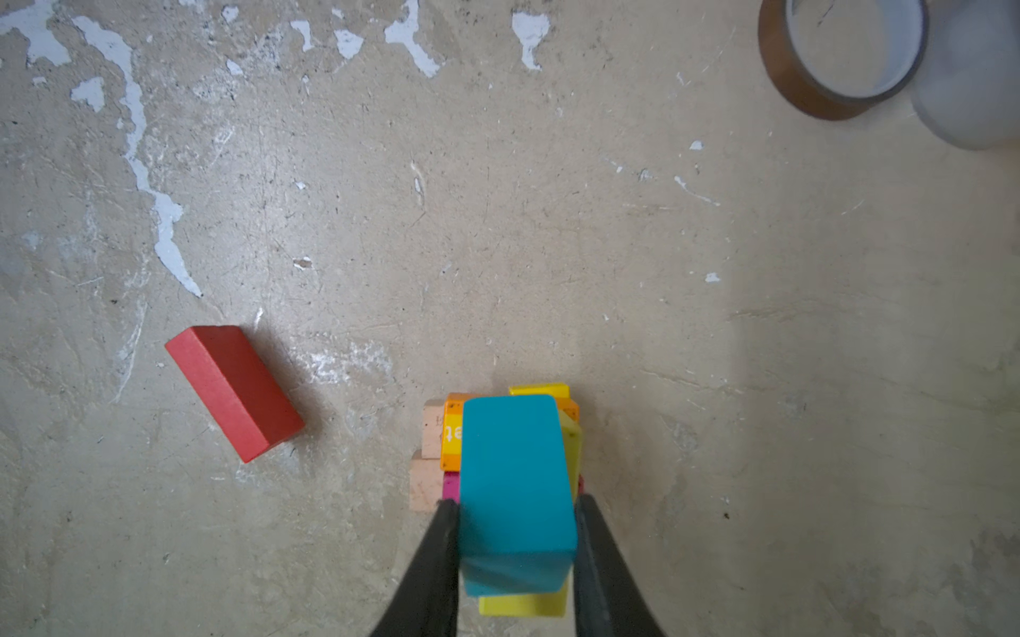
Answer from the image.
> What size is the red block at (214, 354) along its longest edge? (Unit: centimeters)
I'd put the red block at (214, 354) at 6.0 centimeters.
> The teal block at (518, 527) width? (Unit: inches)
Close to 1.1 inches.
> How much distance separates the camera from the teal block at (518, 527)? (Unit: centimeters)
It's 8.5 centimeters away.
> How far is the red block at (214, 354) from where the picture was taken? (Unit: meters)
Looks like 0.159 meters.
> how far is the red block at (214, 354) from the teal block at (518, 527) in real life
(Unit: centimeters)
My estimate is 15.5 centimeters.
